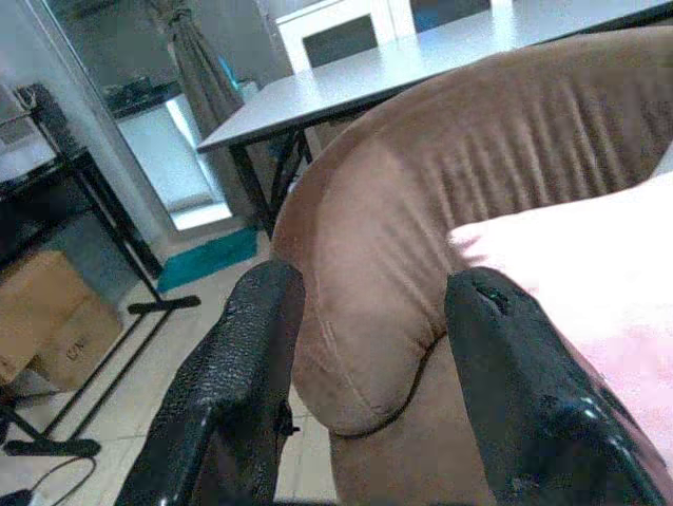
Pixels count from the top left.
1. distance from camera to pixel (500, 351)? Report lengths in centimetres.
7
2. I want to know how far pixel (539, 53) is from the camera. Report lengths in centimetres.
68
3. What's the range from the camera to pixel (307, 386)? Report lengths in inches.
22
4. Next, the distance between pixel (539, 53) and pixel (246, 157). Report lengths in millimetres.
611
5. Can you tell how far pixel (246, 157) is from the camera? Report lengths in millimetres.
967
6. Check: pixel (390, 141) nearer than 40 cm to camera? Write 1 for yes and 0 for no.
0
